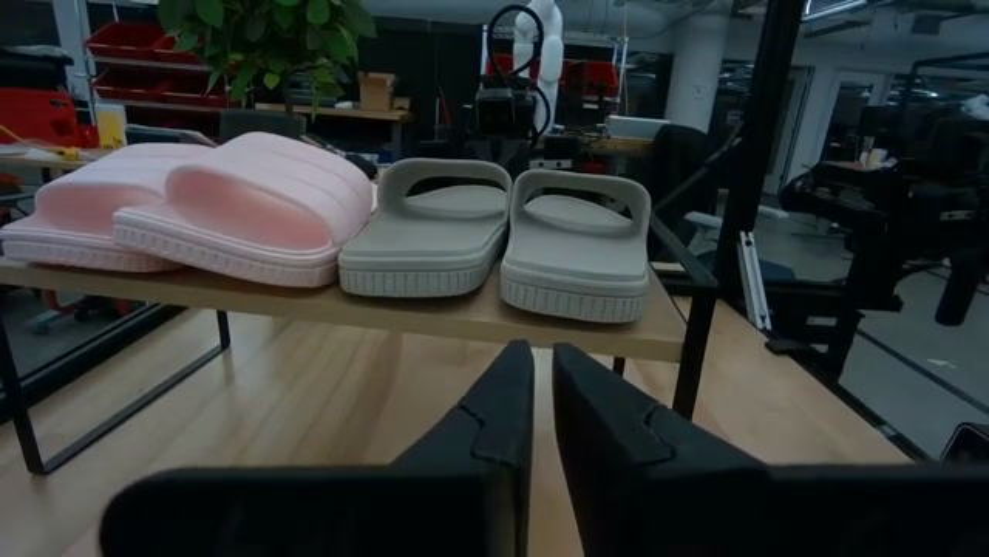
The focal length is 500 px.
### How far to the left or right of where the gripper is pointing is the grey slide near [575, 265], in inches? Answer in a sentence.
The side offset from the fingertips to the grey slide near [575, 265] works out to 1.2 in to the right.

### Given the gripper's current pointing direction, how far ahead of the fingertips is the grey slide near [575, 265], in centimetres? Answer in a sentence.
The forward offset of the grey slide near [575, 265] from the gripper's fingertips along the gripper's pointing direction is 15.2 cm.

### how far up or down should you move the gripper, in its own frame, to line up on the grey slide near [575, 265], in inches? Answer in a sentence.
The up/down offset of the grey slide near [575, 265] from the tool axis, in gripper coordinates, is 1.0 in down.

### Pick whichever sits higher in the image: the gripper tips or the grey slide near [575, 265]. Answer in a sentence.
In the image, the grey slide near [575, 265] appears higher than the gripper tips.

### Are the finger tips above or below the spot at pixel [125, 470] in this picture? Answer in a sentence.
The finger tips appear above the spot at pixel [125, 470] in the picture.

